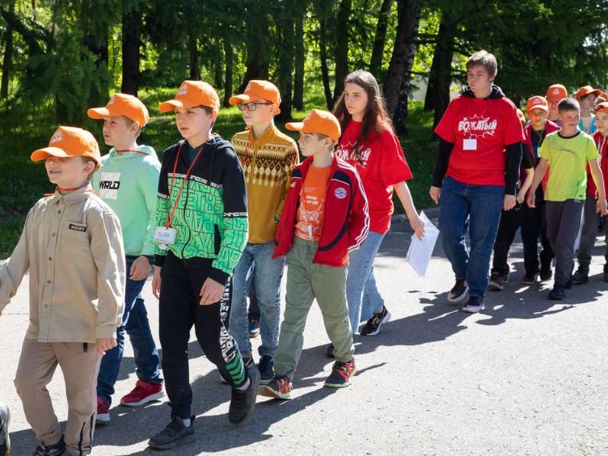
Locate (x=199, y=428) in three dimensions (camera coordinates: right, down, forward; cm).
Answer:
(-60, 114, 514)

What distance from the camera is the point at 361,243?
573 centimetres

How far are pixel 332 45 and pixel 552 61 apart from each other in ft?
19.3

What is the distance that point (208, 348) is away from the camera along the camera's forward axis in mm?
4822

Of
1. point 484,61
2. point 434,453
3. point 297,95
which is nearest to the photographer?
point 434,453

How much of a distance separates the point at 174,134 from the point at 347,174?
15.9 m

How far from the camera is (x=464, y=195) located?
810 centimetres

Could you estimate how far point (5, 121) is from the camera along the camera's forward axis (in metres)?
12.5

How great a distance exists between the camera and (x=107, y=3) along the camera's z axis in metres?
12.0

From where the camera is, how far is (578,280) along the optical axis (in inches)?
383

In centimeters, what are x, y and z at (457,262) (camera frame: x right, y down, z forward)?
(141, 31, 844)

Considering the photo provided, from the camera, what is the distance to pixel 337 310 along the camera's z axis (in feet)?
18.5

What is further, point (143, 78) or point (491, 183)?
point (143, 78)

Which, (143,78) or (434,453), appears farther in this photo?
(143,78)

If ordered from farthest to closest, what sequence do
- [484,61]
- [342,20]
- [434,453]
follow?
[342,20]
[484,61]
[434,453]

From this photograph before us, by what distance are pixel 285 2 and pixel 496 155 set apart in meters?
8.86

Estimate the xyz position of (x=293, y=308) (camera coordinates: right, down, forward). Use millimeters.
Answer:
(-65, 500, 5623)

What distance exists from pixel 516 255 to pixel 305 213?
6628mm

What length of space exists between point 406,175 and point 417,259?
41.5 inches

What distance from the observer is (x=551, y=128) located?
967cm

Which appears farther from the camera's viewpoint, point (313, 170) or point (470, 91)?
point (470, 91)

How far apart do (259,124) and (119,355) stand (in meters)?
1.72

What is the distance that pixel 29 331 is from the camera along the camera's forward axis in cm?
418
